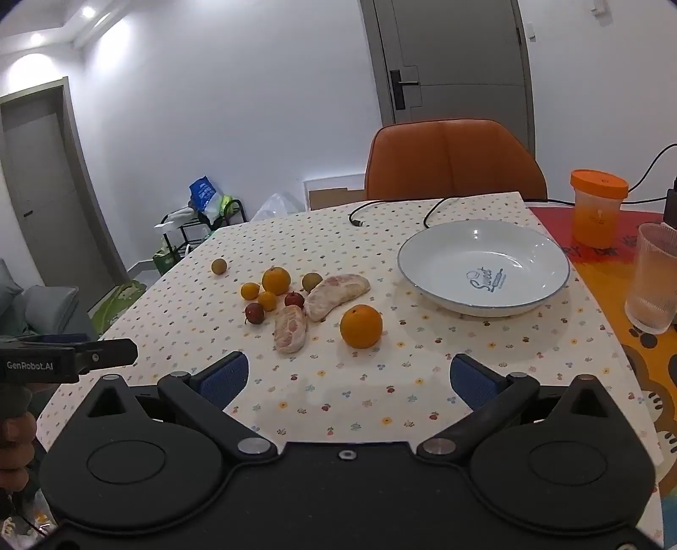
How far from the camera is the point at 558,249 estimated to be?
32.5 centimetres

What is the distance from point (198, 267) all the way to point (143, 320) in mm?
160

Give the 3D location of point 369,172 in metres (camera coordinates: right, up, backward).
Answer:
(0.049, 0.242, -0.686)

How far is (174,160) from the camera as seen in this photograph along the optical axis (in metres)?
1.947

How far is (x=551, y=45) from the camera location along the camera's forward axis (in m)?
0.919

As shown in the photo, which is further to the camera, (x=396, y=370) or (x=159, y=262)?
(x=159, y=262)

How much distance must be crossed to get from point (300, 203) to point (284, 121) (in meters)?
0.532

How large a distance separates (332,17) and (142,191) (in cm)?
192.9

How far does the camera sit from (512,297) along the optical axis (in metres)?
0.319

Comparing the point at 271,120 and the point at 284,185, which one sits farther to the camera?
the point at 284,185

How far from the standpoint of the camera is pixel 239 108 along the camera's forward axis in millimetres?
1690

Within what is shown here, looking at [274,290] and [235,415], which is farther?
[274,290]

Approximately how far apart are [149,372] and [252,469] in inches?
14.02

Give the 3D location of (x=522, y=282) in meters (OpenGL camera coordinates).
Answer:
(0.209, -0.003, -0.337)

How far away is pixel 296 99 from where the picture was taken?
1623mm

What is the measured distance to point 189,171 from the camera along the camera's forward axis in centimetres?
197.3

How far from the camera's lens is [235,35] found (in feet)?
4.663

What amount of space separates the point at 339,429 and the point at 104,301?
114.72 inches

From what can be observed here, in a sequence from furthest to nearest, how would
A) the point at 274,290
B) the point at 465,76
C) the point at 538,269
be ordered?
the point at 465,76 → the point at 274,290 → the point at 538,269

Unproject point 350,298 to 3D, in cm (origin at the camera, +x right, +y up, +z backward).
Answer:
(0.4, -2.2, -37.6)

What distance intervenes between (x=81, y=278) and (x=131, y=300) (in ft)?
1.972

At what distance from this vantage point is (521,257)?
37.2 centimetres

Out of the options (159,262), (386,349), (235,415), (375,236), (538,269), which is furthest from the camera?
(159,262)
